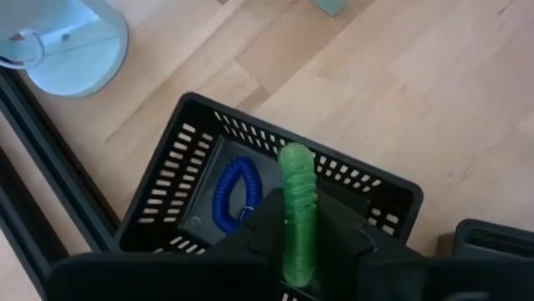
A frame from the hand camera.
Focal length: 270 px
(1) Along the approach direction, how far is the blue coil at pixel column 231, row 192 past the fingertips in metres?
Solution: 0.090 m
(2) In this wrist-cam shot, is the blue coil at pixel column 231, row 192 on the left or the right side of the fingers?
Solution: Left
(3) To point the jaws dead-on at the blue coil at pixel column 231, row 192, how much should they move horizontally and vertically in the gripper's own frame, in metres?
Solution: 0.040 m left, 0.045 m down
